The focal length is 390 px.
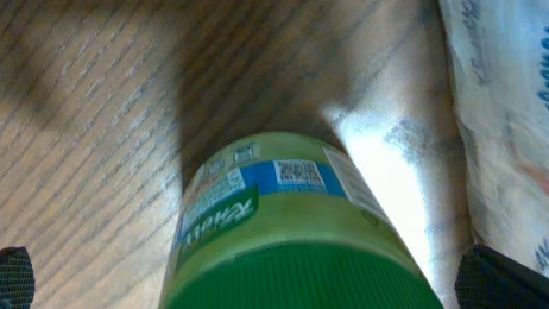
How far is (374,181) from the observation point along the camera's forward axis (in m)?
0.143

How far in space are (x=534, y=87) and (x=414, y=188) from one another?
2.58 inches

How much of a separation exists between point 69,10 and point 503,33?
0.381ft

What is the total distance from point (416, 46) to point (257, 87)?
52 mm

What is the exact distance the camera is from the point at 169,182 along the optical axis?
0.137 m

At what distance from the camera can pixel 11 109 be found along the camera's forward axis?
0.396 feet

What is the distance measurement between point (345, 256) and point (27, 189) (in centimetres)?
11.8

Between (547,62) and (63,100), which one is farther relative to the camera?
(63,100)

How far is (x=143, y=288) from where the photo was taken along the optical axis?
156mm

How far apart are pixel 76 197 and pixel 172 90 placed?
0.055 m

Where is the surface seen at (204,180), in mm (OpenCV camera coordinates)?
(-21, 8, 114)

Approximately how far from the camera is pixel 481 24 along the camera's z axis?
3.80 inches

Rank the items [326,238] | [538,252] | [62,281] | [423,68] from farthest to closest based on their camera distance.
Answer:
[62,281]
[423,68]
[538,252]
[326,238]

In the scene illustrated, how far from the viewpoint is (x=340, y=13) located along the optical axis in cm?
11.7

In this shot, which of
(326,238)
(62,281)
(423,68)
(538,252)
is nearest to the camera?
(326,238)

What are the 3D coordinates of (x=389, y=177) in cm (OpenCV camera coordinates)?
(4.1, 0.8, 14.3)

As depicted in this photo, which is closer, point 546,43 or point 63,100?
point 546,43

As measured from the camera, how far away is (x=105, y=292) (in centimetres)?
15.5

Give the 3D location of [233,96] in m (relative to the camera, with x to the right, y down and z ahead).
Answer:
(-0.014, -0.019, 0.125)

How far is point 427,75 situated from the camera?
0.419 feet

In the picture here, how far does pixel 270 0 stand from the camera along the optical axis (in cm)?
11.4

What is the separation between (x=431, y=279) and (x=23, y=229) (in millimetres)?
164
